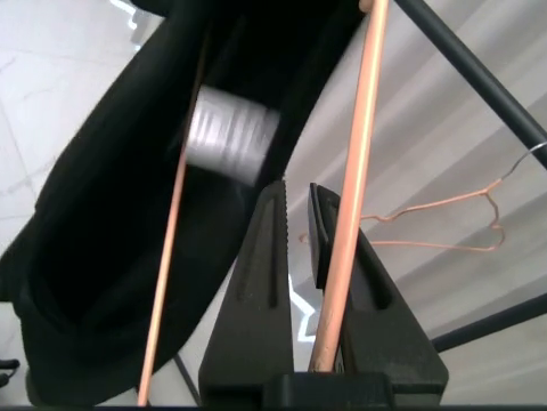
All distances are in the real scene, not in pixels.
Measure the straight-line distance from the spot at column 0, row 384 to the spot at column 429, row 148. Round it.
124 centimeters
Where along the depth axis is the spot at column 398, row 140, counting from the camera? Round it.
112 centimeters
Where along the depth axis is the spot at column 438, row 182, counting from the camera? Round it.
106 centimeters
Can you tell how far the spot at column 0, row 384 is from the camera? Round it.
83 centimeters
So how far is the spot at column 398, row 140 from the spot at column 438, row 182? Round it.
17 centimeters
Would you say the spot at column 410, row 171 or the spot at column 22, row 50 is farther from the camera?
the spot at column 22, row 50
